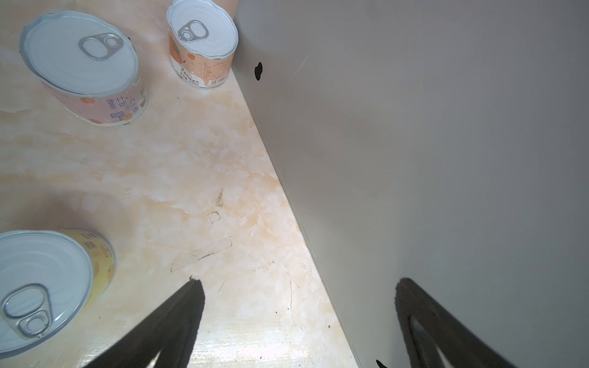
<question>State whether the peach can seen at (203, 39) appears left or right of the gripper. Return JSON.</question>
<answer>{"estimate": "left"}</answer>
<question>Point the gripper at the peach can seen at (203, 39): going by the camera picture, up or down? Return JSON.</question>
<answer>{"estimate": "up"}</answer>
<question>Right or left: which way to slide the gripper toward the pink can seen at (76, 51)? Return JSON.</question>
<answer>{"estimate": "left"}</answer>
<question>How far in the gripper's pointing direction does the peach can seen at (203, 39) lie beyond the fingertips in mm? No need to be exact. Return JSON.</question>
<answer>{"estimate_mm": 213}</answer>
<question>how far left or right do the fingers have to go to be in line with the yellow can seen at (93, 242)
I need it in mm. No need to be exact. Return JSON. Use signs: + is right.</question>
<answer>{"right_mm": -174}</answer>
<question>How far ahead along the tool axis is the pink can seen at (76, 51) from the TCP in mm? No need to be exact. Return JSON.</question>
<answer>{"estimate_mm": 142}</answer>
